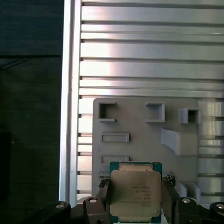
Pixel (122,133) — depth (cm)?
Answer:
37.0 centimeters.
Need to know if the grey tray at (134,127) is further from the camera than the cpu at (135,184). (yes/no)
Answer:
Yes.
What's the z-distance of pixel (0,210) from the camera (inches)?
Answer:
50.1 inches.
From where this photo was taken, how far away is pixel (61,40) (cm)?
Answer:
127.7 centimeters.
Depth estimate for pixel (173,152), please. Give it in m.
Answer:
0.372 meters.
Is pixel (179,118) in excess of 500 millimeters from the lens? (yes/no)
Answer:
No.
